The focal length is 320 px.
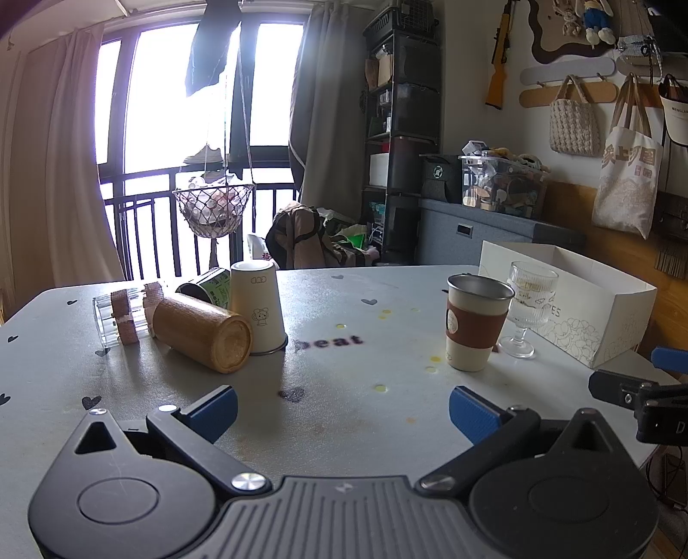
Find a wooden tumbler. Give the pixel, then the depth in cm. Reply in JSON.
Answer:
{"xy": [202, 332], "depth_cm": 31.9}

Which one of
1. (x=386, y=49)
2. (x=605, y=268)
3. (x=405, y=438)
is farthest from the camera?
(x=386, y=49)

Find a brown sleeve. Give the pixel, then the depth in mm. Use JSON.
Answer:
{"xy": [475, 327], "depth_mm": 340}

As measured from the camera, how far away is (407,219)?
1.54 m

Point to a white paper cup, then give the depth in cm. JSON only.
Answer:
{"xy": [257, 308], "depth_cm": 37.1}

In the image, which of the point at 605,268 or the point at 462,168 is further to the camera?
the point at 462,168

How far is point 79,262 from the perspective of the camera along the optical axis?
5.080 feet

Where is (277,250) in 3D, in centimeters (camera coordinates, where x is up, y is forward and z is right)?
(23.9, 118.6, -25.1)

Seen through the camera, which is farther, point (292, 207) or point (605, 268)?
point (292, 207)

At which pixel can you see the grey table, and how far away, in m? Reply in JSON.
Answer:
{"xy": [353, 387], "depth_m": 0.337}

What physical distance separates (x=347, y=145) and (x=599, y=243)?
1.55 meters

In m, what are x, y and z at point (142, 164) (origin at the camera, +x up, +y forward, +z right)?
(0.997, 1.664, -1.337)

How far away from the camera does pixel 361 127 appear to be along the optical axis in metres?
1.79

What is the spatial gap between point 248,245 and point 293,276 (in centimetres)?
146.0

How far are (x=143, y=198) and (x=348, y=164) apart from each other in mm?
1373

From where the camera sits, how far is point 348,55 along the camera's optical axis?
5.109 ft

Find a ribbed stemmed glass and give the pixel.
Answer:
[527, 312]

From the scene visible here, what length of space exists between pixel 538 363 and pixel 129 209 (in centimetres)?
229.9

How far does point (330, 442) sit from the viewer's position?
26.2 centimetres

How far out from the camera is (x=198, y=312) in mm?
334

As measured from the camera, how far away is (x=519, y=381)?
348mm

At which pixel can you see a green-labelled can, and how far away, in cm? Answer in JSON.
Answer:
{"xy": [209, 288], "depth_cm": 41.3}

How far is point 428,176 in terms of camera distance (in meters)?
1.38
